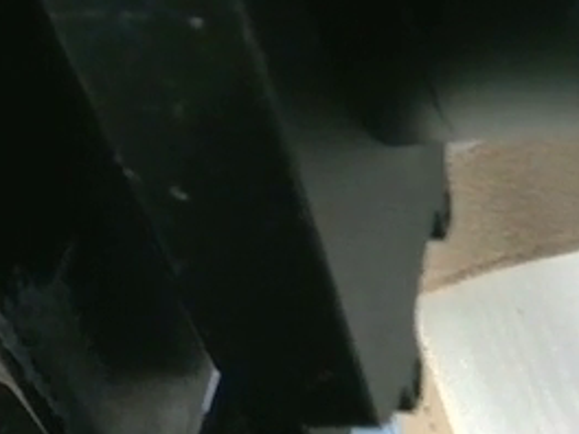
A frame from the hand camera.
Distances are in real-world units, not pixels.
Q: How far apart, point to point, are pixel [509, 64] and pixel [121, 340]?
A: Approx. 3.9 cm
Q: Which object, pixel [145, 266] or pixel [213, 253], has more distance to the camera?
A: Pixel [145, 266]
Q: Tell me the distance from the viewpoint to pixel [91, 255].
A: Approx. 7.2 cm
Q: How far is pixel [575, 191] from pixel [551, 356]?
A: Approx. 3.3 cm
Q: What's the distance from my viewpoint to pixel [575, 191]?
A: Approx. 15.6 cm
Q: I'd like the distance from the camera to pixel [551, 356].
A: Approx. 17.3 cm
